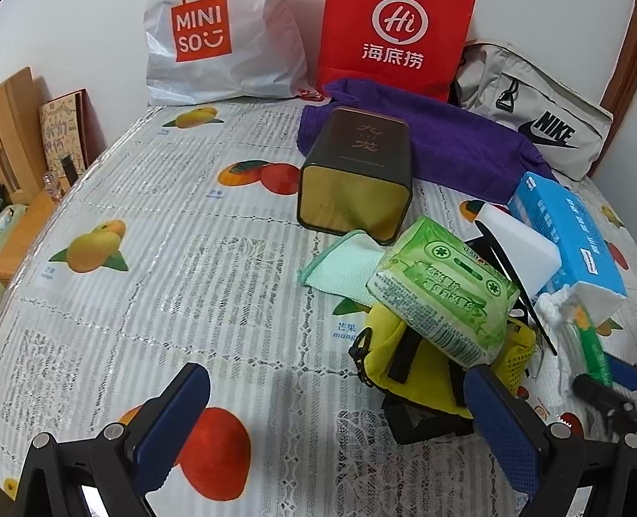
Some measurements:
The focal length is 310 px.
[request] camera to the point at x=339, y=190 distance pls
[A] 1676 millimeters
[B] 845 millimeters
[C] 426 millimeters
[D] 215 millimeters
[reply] D
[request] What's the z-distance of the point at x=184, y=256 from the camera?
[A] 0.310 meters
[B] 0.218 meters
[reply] B
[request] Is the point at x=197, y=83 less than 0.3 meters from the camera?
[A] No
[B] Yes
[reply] A
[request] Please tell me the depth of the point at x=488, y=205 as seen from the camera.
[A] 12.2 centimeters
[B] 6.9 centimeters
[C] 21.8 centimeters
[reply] C
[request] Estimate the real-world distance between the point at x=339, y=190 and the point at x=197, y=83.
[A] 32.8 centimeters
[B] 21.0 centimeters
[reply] A
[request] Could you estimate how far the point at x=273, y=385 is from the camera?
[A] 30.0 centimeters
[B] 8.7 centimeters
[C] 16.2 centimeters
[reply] C
